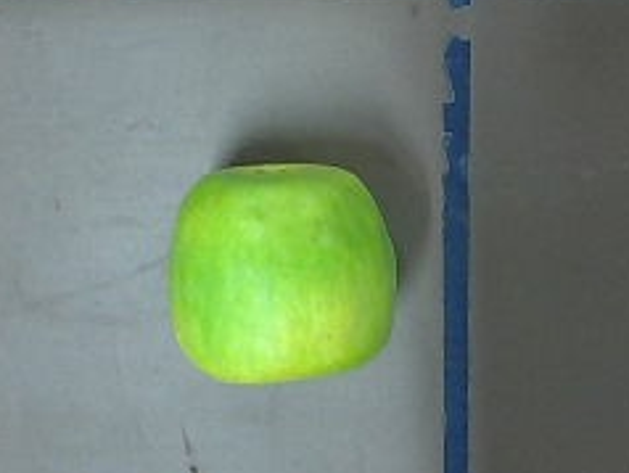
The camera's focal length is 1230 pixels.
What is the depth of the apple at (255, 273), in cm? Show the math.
True size ≈ 7.6 cm
Edges: (170, 273), (395, 273)
Size in pixels = 395 − 170 = 225 px
Distance = focal length × true size / size in pixels = 1230 × 7.6 / 225 = 41.5 cm
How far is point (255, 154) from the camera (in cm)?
46.3
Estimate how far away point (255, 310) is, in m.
0.402
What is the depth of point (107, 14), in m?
0.454
